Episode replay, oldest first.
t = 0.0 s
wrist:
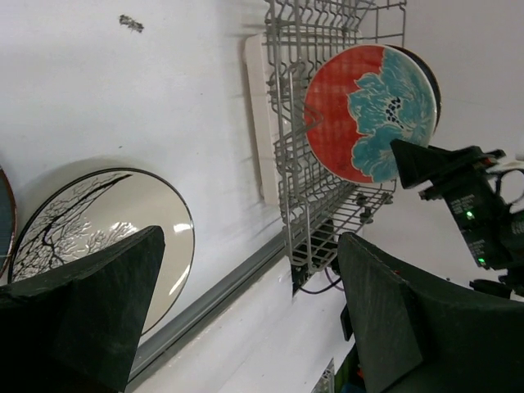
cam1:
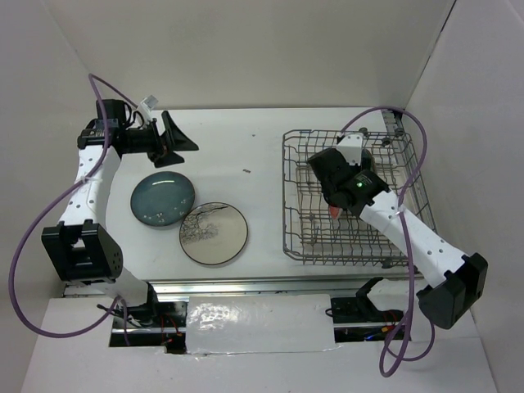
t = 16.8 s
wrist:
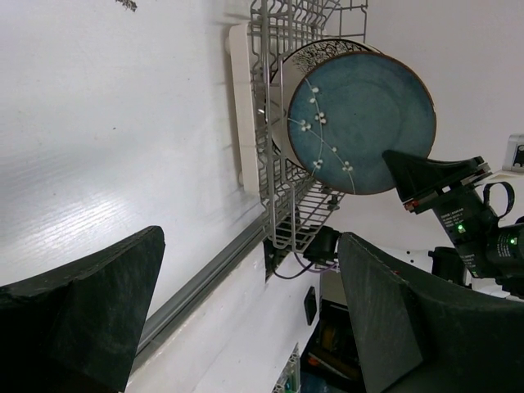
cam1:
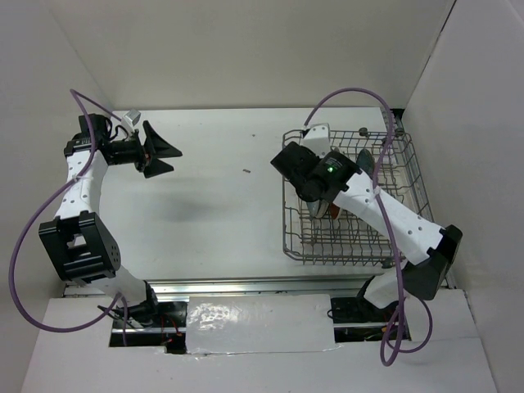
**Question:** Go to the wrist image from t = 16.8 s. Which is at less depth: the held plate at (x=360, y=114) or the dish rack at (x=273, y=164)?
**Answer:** the held plate

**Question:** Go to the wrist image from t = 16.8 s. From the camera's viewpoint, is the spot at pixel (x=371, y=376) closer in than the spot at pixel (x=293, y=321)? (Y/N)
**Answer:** Y

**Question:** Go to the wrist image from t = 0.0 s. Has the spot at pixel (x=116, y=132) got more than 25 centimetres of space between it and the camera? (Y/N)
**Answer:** Y

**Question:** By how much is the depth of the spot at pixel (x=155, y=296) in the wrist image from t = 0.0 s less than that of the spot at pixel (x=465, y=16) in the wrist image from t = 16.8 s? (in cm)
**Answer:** 27.9 centimetres

